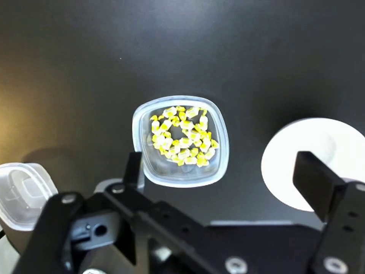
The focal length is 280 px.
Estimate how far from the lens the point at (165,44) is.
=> around 0.497 metres
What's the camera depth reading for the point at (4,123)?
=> around 0.627 metres
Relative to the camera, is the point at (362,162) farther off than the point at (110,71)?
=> nope
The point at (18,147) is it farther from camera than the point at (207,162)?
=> yep
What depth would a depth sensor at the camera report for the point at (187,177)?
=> around 0.561 metres
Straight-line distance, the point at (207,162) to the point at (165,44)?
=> around 0.234 metres
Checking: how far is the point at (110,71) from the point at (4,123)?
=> around 0.304 metres
